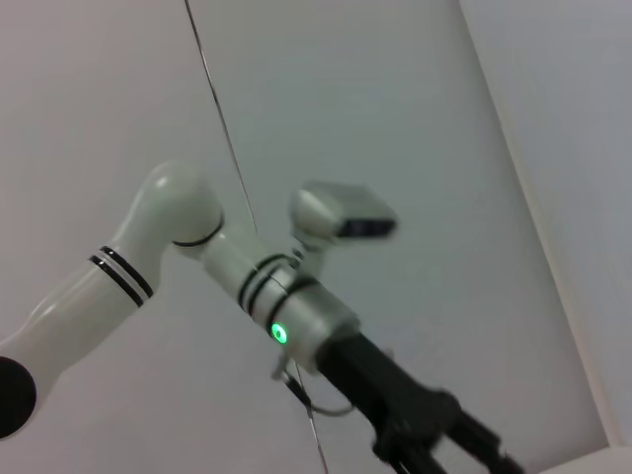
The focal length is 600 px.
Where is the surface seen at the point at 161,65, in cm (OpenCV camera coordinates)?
(-22.3, -24.0, 83.4)

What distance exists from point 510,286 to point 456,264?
0.083 metres

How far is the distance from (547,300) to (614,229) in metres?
0.173

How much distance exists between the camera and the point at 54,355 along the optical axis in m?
0.490

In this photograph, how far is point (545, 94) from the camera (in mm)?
782

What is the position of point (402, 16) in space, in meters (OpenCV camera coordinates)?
(0.116, -0.324, 0.877)

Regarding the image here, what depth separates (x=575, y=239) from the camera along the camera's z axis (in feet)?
2.628

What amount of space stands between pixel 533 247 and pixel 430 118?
0.241 metres

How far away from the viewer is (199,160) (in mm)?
833

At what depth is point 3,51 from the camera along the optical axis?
2.673ft

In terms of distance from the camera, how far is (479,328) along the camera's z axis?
2.811 ft

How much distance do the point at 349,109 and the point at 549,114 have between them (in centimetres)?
27.0

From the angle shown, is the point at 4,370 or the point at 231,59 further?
the point at 231,59

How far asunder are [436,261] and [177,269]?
366 mm

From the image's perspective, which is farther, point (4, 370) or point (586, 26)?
point (586, 26)

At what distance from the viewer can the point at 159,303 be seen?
81.5 cm

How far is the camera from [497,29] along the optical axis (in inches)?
32.99

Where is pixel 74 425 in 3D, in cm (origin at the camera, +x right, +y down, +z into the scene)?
(-32.5, 24.5, 79.1)

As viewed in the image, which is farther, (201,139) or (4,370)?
(201,139)

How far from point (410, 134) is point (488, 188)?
13.8cm

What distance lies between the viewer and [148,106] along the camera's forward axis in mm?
829
